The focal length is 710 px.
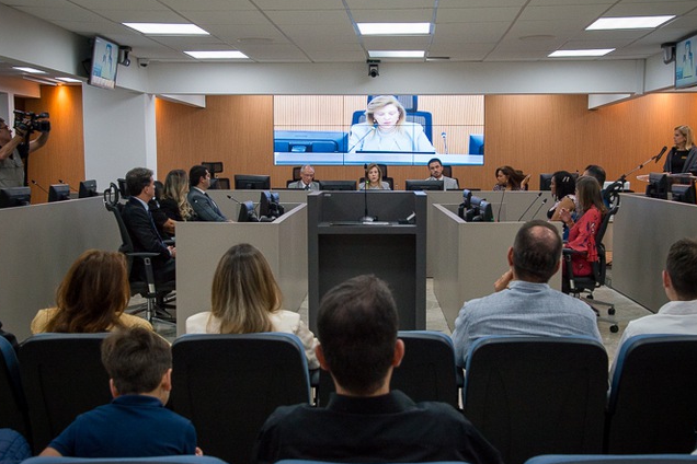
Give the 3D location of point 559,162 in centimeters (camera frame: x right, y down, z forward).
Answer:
(389, -128, 1305)

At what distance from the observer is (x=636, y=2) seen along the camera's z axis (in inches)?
230

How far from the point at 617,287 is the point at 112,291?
5915 mm

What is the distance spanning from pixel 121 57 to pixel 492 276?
5.78 metres

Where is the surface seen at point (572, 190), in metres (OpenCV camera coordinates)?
(2.14, -0.39, 6.75)

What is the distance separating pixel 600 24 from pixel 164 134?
28.6 ft

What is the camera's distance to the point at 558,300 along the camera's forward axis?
98.4 inches

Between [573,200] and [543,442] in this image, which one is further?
[573,200]

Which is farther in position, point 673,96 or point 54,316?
point 673,96

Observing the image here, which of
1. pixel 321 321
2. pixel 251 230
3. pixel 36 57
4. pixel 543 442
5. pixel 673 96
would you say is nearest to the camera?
pixel 321 321

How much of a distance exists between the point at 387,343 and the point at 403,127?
11427 mm

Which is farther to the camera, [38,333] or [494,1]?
[494,1]

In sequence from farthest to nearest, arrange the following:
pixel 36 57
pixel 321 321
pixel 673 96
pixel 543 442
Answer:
pixel 673 96 → pixel 36 57 → pixel 543 442 → pixel 321 321

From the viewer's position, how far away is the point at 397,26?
7.10m

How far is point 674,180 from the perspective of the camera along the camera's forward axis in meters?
6.65

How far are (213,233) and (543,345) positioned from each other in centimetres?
301

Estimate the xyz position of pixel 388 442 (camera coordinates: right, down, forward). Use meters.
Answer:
(0.07, 0.38, 1.30)

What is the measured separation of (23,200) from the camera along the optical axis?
214 inches

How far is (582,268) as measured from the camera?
575cm

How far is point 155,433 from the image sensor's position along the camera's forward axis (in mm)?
1684

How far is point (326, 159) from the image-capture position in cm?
1297

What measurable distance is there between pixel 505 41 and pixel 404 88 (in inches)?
89.7

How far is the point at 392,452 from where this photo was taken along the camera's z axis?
1299mm
